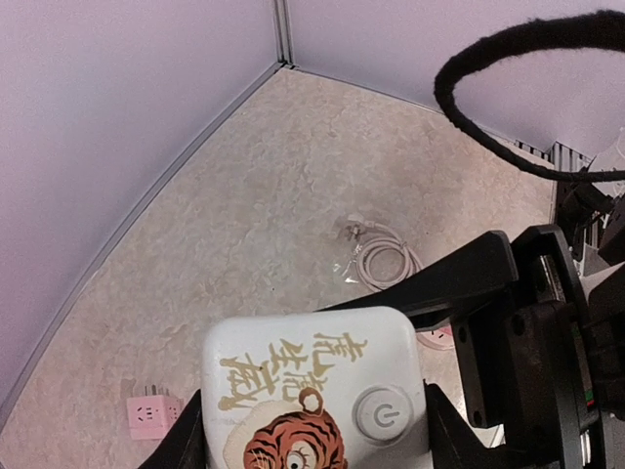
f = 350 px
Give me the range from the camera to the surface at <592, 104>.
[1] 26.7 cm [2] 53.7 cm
2
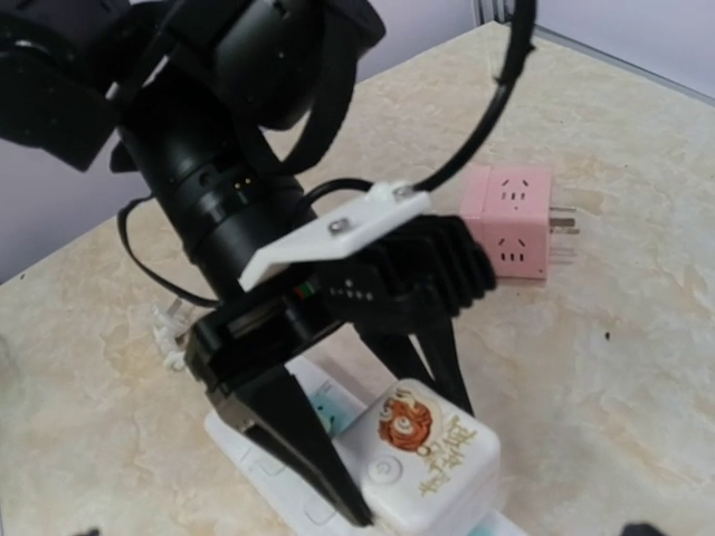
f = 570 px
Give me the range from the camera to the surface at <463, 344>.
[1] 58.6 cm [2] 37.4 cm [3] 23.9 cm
2
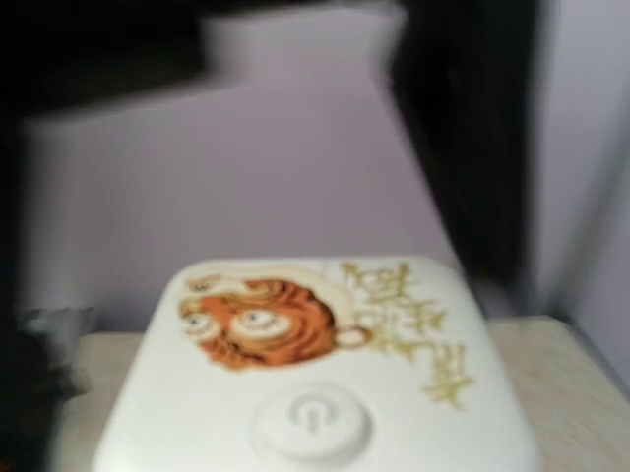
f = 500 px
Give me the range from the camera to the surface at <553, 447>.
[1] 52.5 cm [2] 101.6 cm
1
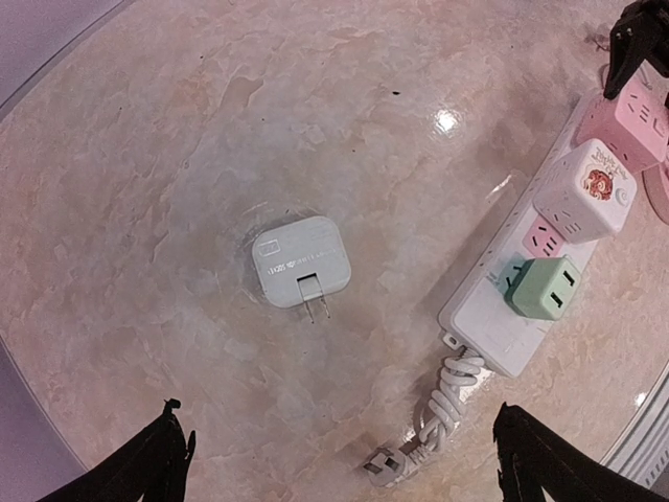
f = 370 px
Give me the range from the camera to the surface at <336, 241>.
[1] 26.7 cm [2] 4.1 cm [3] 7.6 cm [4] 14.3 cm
1
